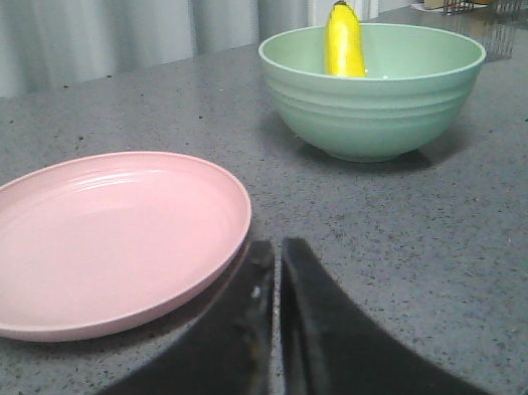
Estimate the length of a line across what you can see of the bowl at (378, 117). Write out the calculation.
Actual size ≈ 16.1 cm
Edges: (271, 92), (470, 92)
Size in pixels = 470 - 271 = 199 px
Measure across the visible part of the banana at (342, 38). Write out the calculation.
Actual size ≈ 3.4 cm
Edges: (326, 38), (360, 38)
Size in pixels = 360 - 326 = 34 px
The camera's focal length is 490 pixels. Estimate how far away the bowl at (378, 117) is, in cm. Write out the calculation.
Depth = focal length · actual size / size in pixels = 490 · 16.1 / 199 = 39.6 cm
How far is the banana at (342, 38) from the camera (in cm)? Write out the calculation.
Depth = focal length · actual size / size in pixels = 490 · 3.4 / 34 = 49.0 cm
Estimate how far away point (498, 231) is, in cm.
35.6
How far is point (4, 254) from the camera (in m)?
0.332
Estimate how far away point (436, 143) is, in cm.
48.6
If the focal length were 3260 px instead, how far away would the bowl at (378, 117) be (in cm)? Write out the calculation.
Depth = focal length · actual size / size in pixels = 3260 · 16.1 / 199 = 263.7 cm
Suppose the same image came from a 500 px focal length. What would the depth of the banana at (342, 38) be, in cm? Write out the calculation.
Depth = focal length · actual size / size in pixels = 500 · 3.4 / 34 = 50.0 cm
